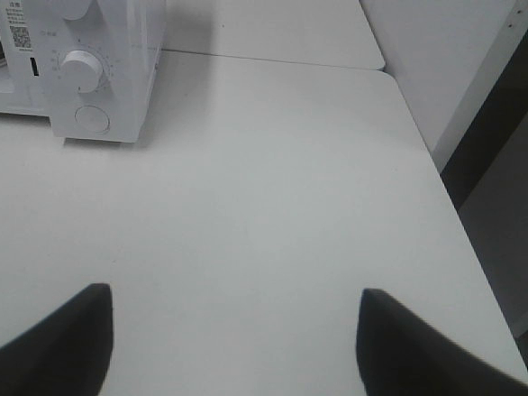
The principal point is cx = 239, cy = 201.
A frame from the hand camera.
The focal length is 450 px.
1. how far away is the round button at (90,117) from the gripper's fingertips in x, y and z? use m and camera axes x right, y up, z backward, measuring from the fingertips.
(-0.164, 0.127, -0.366)
